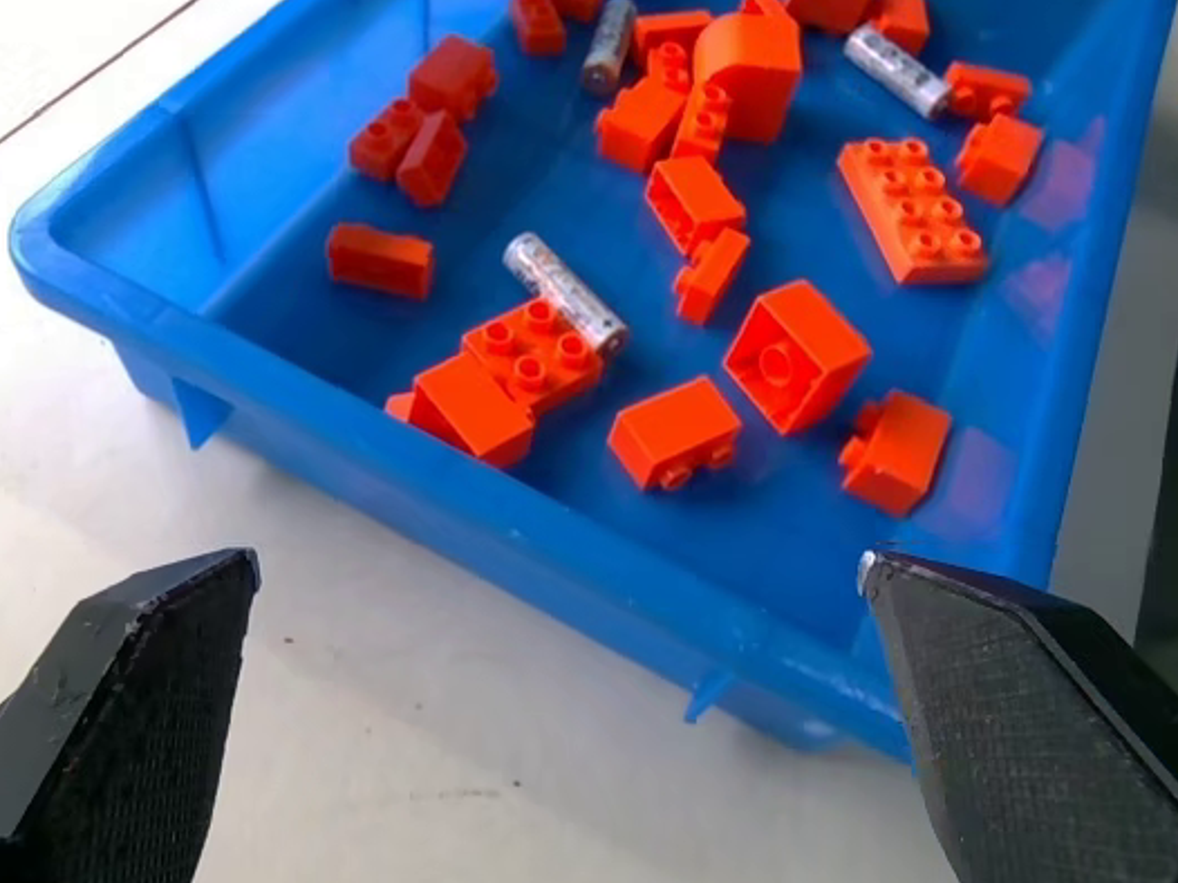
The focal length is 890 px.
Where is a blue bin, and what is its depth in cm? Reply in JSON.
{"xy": [175, 240], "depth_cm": 23.6}
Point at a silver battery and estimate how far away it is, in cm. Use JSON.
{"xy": [529, 256], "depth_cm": 26.2}
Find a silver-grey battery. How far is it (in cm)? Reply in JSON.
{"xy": [608, 50], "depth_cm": 31.5}
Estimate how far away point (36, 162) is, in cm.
27.8
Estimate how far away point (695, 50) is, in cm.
31.6
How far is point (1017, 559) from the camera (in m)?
0.174
